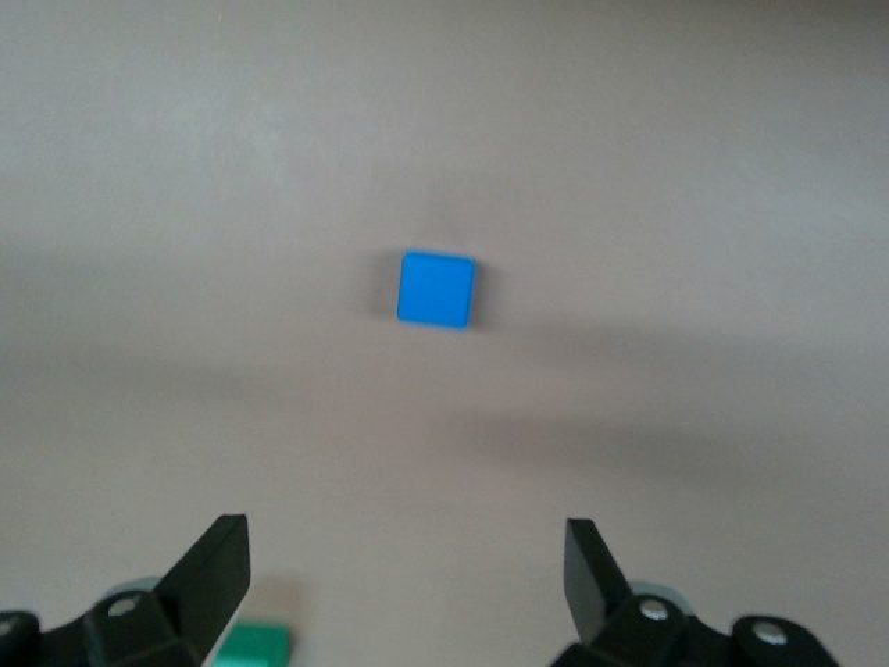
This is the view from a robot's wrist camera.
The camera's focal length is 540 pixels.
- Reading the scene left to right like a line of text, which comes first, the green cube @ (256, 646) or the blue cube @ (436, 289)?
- The green cube.
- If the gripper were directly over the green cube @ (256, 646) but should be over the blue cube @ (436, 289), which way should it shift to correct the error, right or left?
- Right.
